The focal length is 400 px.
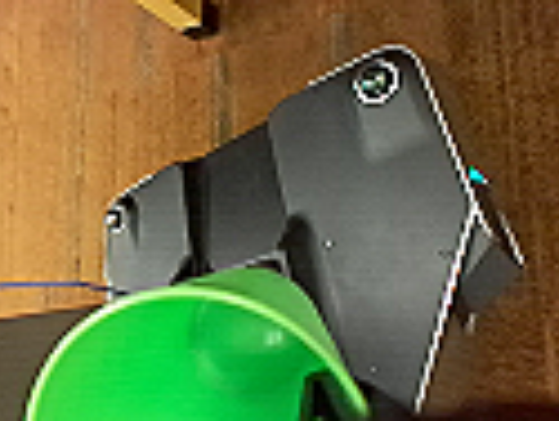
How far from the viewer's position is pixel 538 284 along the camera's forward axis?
651mm

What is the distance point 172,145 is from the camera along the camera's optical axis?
1.090m

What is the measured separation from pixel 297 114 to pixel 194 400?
1.494 ft

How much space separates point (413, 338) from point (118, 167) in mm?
1025

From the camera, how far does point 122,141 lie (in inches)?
47.34

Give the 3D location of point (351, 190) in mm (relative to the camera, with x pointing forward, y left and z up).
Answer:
(505, -89, 25)

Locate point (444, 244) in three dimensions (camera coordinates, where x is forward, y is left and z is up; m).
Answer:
(0.435, -0.176, -0.036)

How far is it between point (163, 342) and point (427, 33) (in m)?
0.777

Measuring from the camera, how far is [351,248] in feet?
1.613

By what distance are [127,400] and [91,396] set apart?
0.015m

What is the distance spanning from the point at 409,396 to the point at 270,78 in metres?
0.731

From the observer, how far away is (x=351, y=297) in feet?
1.582

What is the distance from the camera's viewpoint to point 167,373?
0.553ft

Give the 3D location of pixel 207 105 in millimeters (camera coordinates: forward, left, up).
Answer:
(1032, 183, 270)

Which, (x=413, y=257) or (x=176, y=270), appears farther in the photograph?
(x=176, y=270)

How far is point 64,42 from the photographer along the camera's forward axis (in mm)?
1413

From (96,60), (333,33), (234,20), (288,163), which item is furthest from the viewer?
(96,60)

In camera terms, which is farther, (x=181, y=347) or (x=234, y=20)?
(x=234, y=20)

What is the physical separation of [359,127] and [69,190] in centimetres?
114.5

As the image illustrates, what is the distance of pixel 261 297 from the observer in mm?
136

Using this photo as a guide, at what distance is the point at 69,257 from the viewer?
4.262 ft

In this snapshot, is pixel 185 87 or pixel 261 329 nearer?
pixel 261 329

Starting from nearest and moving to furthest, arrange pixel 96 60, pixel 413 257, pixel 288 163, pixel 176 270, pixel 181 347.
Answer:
pixel 181 347 → pixel 413 257 → pixel 288 163 → pixel 176 270 → pixel 96 60
